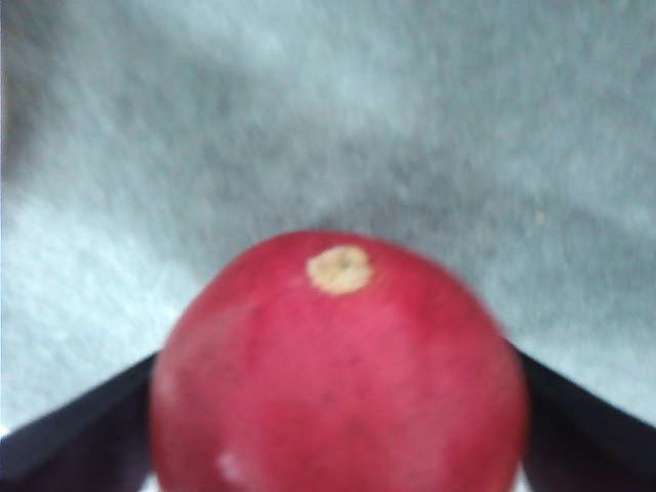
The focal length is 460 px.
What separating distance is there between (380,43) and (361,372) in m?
0.072

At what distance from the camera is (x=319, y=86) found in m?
0.110

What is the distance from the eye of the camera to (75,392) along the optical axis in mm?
171

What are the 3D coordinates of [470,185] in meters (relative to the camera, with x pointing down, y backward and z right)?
(-0.015, -0.114, 0.033)

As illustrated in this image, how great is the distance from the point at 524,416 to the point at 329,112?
0.257 ft

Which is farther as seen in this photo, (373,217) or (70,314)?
(70,314)

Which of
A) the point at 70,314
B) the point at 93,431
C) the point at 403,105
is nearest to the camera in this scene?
the point at 93,431

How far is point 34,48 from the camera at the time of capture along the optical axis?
4.59 inches

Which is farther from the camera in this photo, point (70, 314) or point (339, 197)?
point (70, 314)

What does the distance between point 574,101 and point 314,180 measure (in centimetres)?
6.2

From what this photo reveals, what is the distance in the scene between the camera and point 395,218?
4.76 inches

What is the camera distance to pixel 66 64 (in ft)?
0.384

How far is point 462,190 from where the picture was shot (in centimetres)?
11.5

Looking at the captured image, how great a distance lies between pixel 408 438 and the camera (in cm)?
7.1

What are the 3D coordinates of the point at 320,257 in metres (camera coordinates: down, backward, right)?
(0.002, -0.088, -0.003)

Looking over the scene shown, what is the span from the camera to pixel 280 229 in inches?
5.00

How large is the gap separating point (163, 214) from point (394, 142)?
2.68 inches

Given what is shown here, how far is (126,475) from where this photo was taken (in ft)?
0.282

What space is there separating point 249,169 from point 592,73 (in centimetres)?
8.2

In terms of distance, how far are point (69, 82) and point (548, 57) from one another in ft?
0.379

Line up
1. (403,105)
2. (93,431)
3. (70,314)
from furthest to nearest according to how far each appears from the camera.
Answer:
(70,314)
(403,105)
(93,431)

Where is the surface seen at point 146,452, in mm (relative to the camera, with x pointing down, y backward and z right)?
(41, -92, -38)

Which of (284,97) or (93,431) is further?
(284,97)
